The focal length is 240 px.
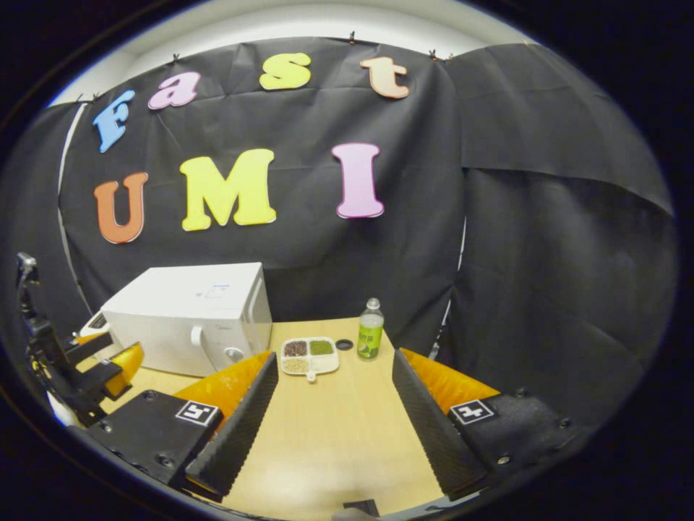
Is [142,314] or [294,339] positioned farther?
[294,339]

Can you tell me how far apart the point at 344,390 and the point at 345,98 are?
107.6 centimetres

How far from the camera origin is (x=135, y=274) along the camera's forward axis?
0.667 m

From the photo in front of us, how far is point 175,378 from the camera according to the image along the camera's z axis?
426 millimetres

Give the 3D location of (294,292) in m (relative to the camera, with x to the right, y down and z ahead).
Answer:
(-0.205, 0.144, 0.881)

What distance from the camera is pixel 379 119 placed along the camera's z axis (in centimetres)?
72.3

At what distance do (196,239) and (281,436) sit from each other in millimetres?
768

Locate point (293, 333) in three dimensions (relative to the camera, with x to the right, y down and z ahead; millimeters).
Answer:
(-176, 277, 714)

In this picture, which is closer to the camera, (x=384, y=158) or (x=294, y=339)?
(x=294, y=339)

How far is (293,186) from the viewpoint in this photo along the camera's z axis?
76.6cm

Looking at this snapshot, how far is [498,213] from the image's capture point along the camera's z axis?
2.320 ft

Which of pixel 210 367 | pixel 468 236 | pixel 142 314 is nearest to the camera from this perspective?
pixel 142 314

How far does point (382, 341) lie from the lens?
679 millimetres

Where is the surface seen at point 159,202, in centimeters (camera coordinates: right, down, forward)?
(-68.3, -25.1, 61.5)

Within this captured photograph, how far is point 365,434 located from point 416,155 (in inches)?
39.89

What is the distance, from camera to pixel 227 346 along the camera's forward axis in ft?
1.360

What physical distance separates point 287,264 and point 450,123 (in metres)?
0.955

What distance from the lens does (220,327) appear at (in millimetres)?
394

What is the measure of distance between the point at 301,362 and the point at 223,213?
62.6cm

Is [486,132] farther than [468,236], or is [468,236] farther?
[468,236]

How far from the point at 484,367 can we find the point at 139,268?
1569mm

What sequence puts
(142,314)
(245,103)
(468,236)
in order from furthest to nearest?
(468,236)
(245,103)
(142,314)

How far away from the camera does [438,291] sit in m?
1.009
